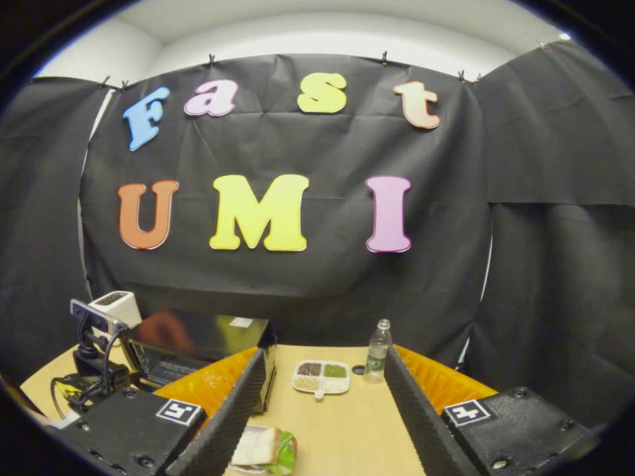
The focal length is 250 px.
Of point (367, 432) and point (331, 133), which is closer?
point (367, 432)

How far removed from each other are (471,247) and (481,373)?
565 mm

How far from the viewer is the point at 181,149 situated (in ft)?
2.52

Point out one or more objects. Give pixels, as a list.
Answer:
- sandwich (266,448)

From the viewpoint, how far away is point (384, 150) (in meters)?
0.79

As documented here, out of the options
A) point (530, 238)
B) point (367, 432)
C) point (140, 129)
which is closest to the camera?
point (367, 432)

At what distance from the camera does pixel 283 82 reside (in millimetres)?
772

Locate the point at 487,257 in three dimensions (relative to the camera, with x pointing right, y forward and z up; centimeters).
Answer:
(65.9, 77.9, -7.3)

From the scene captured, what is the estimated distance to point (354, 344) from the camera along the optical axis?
31.52 inches

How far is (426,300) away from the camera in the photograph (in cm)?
79.6

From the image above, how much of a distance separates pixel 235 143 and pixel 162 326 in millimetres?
702

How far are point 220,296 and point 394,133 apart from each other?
906 millimetres

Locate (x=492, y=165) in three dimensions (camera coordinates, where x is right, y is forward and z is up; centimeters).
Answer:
(68.0, 73.5, 33.9)

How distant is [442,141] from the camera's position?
770 mm

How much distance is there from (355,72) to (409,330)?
1187 millimetres

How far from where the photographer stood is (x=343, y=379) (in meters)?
0.54

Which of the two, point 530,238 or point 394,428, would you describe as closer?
point 394,428

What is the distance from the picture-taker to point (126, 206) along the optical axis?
2.353 ft
